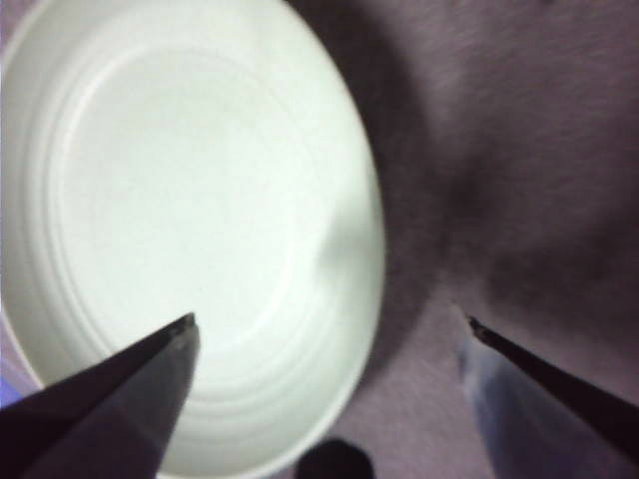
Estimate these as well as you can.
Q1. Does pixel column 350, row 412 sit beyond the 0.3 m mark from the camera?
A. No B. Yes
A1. A. No

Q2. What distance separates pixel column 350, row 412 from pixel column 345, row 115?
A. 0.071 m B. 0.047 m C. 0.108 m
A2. C. 0.108 m

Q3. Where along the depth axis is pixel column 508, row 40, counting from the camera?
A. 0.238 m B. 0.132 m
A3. B. 0.132 m

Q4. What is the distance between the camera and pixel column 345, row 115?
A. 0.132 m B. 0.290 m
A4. A. 0.132 m

